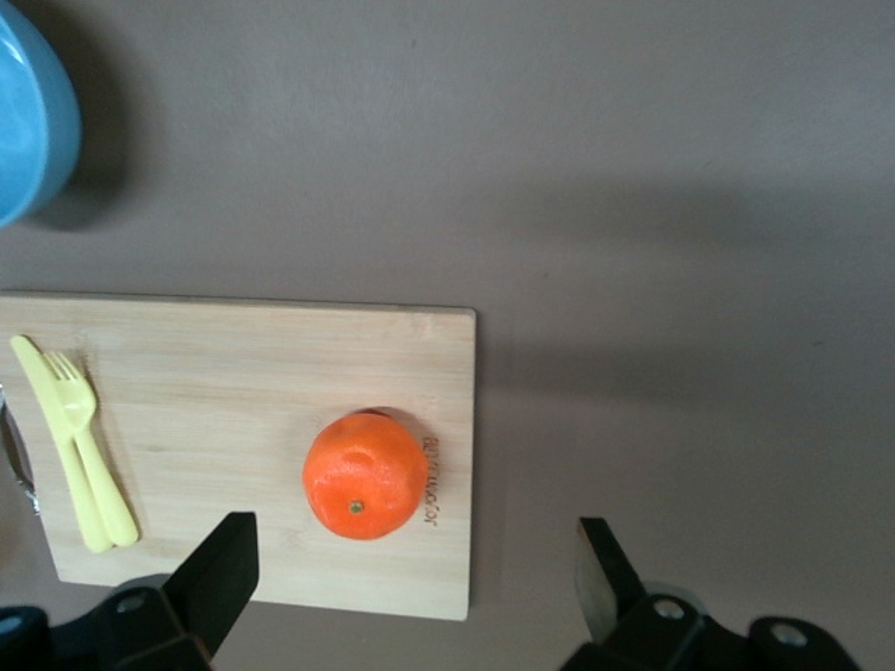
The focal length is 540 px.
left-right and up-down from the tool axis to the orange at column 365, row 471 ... 3.8 cm left and 2.3 cm down
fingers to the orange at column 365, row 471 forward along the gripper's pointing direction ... 13.9 cm
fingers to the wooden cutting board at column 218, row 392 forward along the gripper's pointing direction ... 19.7 cm
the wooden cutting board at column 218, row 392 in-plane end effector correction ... 14.5 cm left and 1.1 cm up
